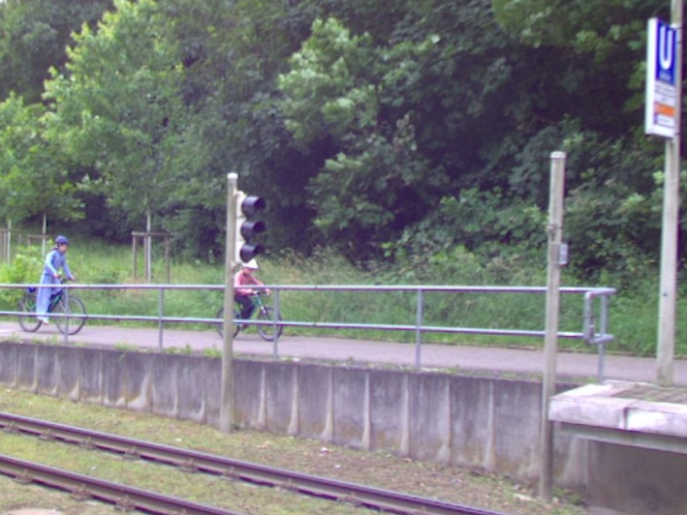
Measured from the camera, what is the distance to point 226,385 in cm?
1225

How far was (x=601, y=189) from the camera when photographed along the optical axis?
1548cm

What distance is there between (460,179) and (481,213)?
2813 millimetres

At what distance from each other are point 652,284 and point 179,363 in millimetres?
6857

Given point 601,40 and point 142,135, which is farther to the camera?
point 142,135

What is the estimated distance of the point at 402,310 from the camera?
1513 cm

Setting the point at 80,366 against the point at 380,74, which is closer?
the point at 80,366

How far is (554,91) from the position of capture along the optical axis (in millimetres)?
18363

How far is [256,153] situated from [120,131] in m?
3.88

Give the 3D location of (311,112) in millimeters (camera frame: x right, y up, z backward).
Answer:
(-584, 2416, -16632)

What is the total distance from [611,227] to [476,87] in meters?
3.47

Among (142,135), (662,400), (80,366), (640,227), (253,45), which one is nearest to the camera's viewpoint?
(662,400)

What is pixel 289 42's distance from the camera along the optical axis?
20.2 metres

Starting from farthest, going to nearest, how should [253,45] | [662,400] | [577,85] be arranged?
[253,45] > [577,85] > [662,400]

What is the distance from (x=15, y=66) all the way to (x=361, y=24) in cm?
4035

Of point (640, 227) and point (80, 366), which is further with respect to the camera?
point (640, 227)

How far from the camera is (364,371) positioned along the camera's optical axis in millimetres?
11207

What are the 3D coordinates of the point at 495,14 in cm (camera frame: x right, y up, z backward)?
(223, 355, -1484)

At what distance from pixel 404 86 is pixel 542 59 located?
2463 millimetres

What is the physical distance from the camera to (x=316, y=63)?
16.5 m

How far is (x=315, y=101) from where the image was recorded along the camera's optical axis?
1626 centimetres

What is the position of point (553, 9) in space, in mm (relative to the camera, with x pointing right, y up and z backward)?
(2986, 3507, -14485)

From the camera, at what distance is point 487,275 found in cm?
1472
